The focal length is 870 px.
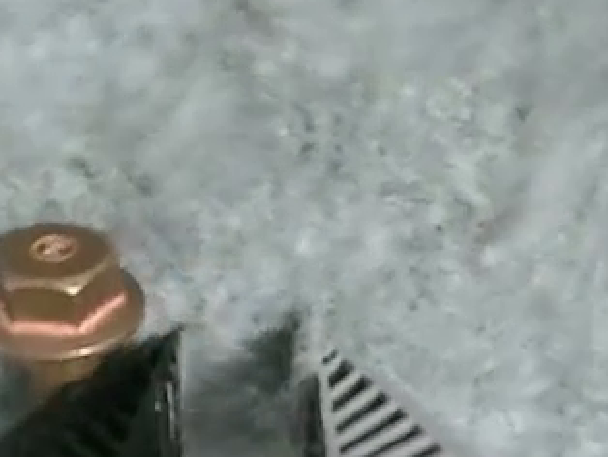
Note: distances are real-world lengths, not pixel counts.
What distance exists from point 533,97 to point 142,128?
4.5 centimetres

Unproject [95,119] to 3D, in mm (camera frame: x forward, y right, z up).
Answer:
(96, -23, 12)

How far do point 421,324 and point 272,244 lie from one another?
2.3 cm

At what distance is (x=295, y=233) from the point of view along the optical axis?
107 mm

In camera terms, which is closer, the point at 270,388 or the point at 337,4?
the point at 337,4

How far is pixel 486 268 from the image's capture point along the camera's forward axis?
113 millimetres

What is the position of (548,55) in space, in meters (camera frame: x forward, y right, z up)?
(0.101, 0.027, 0.019)

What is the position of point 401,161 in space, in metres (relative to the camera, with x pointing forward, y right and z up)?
(0.104, 0.011, 0.008)

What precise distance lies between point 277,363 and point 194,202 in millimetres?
26

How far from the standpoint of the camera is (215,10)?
9.3 cm

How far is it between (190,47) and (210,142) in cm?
1.1

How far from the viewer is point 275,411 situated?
119mm

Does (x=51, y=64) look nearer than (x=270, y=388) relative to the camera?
Yes

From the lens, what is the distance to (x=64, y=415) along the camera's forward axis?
4.06 inches

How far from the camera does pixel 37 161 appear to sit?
9.7cm

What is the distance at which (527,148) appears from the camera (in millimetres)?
106

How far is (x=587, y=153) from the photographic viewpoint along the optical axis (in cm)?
10.8

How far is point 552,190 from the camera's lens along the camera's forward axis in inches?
4.30

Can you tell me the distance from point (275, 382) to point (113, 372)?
22 millimetres
